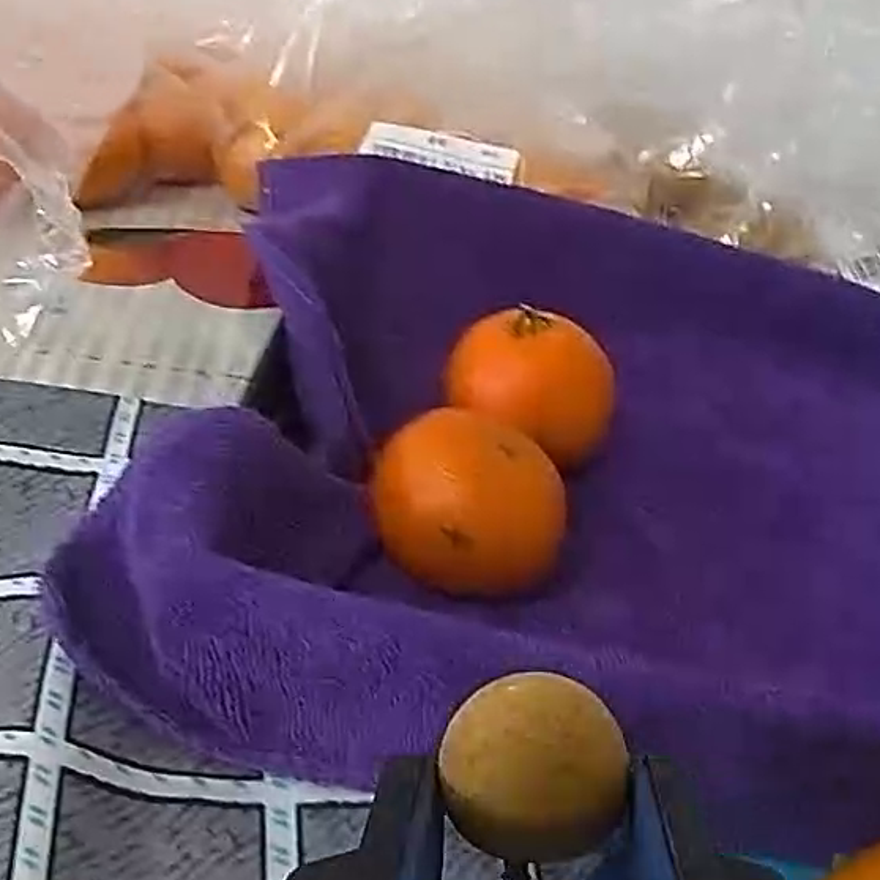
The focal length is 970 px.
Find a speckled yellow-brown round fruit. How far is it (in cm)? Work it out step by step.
Location: (533, 767)
Opposite edges: (529, 674), (539, 861)
Span in pixels = √((539 - 529)² + (861 - 674)²) = 187 px
Real span ≈ 2.3 cm
Distance = focal length · real span / span in pixels = 970 · 2.3 / 187 = 11.9 cm
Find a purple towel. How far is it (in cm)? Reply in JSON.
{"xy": [801, 451], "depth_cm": 28.9}
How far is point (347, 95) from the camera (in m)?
0.333
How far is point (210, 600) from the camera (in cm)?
14.7
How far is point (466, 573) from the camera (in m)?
0.191
